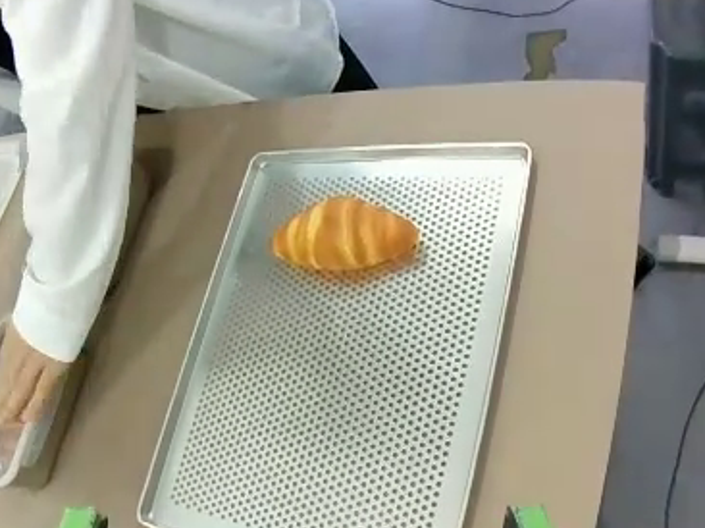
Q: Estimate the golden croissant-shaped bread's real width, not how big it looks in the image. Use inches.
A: 2.8
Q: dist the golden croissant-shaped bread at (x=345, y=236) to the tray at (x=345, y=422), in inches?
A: 6.4
